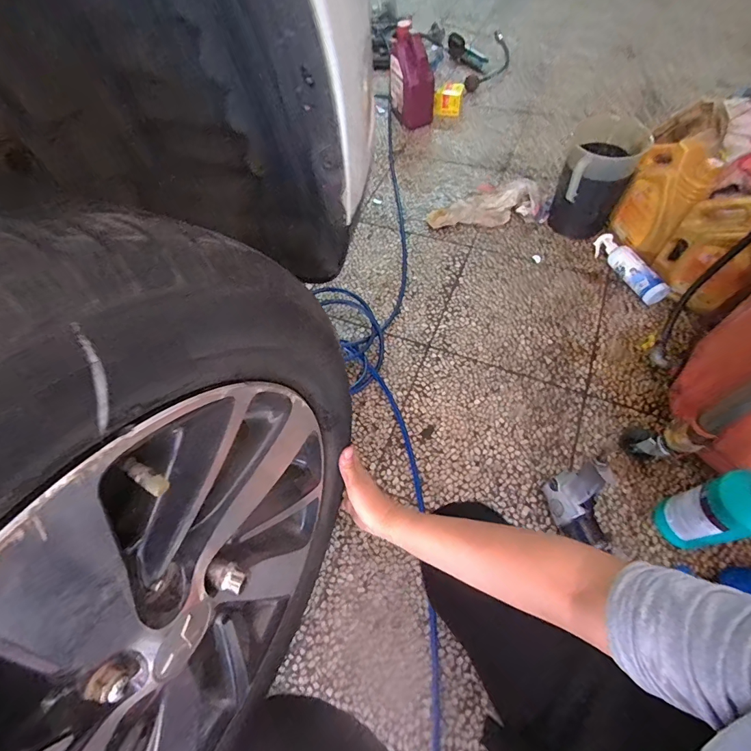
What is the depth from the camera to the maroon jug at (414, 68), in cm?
146.7
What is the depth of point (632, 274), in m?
1.06
